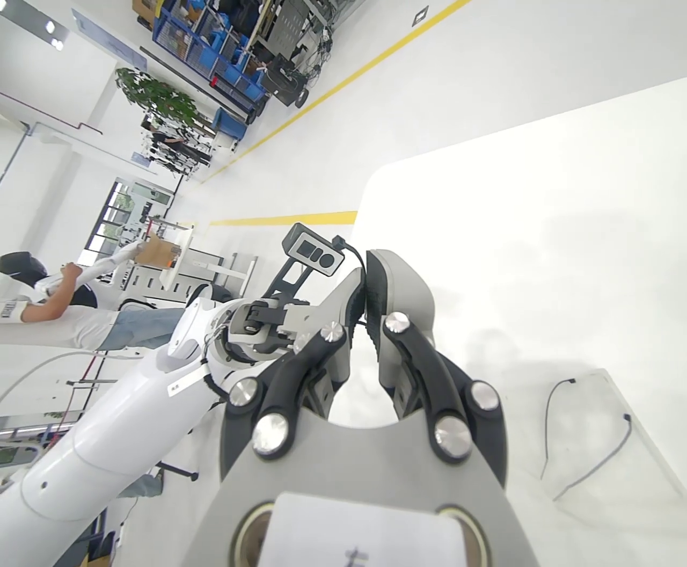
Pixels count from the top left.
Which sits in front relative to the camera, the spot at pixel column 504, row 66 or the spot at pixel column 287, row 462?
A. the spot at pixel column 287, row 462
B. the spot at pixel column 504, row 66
A
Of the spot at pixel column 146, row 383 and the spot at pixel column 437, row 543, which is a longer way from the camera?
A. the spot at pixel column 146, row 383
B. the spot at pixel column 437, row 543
A
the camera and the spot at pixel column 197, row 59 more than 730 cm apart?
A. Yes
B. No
B
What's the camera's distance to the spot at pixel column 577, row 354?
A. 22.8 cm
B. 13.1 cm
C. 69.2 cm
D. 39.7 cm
A
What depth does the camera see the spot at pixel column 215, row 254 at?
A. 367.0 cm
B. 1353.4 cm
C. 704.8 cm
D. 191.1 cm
A
